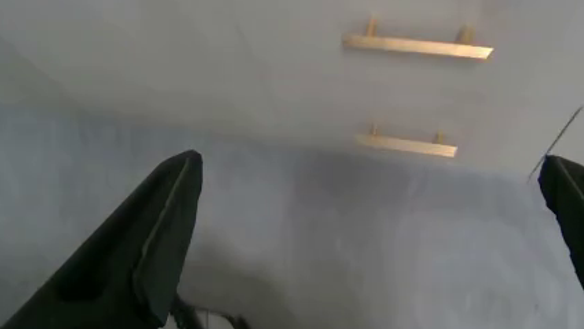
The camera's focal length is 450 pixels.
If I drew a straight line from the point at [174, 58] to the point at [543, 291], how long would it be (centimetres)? 63.2
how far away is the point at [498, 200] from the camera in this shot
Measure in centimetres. 72.6
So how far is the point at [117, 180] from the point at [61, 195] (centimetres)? 11.8
